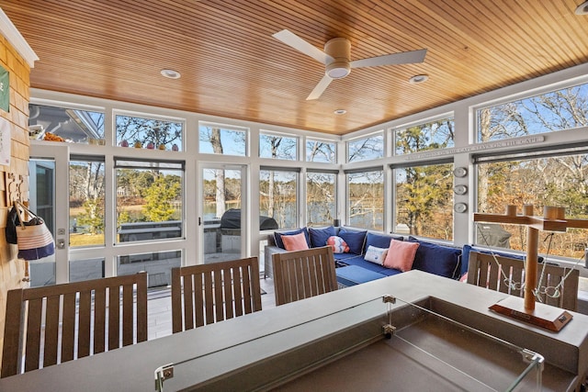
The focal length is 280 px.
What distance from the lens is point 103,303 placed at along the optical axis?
4.17 ft

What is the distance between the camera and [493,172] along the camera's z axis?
3600 millimetres

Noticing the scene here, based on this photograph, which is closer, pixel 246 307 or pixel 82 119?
pixel 246 307

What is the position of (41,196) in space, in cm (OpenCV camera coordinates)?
(-290, 1, 320)

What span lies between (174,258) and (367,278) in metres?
2.89

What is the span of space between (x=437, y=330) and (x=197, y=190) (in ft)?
12.9

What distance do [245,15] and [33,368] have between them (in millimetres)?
2289

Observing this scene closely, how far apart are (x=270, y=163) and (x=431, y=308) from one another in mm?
4060

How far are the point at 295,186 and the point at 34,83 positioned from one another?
395 cm

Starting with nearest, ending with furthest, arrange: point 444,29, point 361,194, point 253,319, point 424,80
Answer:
1. point 253,319
2. point 444,29
3. point 424,80
4. point 361,194

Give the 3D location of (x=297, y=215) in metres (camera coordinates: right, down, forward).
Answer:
(0.06, 0.38, 5.50)

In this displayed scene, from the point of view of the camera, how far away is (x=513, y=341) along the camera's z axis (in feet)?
3.55

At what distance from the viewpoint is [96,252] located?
3705 millimetres

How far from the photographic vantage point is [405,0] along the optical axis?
1860 mm

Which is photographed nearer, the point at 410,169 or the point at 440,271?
the point at 440,271

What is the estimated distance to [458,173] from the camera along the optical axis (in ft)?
12.5

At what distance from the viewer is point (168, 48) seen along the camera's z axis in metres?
2.44

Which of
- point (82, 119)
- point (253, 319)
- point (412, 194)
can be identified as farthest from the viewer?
point (412, 194)

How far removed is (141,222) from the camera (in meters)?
4.07

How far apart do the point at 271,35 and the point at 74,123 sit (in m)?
3.06

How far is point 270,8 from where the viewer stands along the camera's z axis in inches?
76.8

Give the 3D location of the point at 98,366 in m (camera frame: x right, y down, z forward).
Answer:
(-0.61, 0.54, 0.87)

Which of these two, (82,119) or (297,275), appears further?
(82,119)
